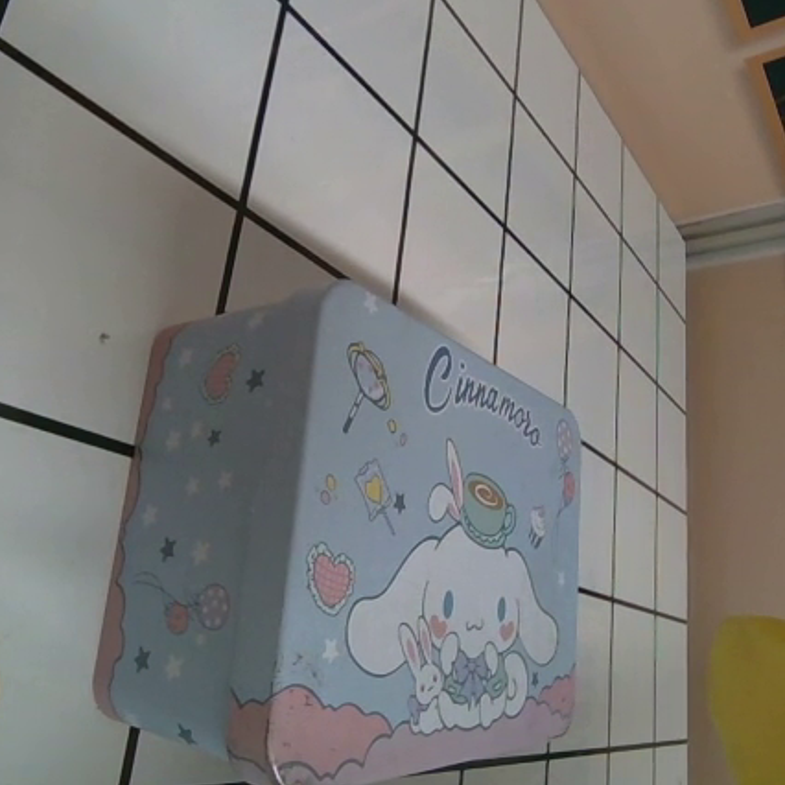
Measured at the fingertips, my distance to the pale blue cartoon-printed tin near (398, 546) is 11.2 cm.
